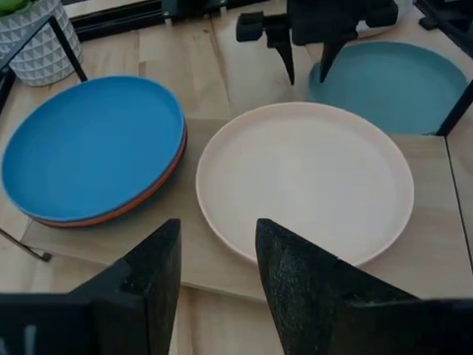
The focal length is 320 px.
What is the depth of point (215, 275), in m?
0.269
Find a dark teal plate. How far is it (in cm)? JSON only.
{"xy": [393, 83], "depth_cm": 42.8}
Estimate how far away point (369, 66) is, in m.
0.455
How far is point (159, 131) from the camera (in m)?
0.338
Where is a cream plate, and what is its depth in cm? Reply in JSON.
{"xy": [302, 167], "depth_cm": 32.0}
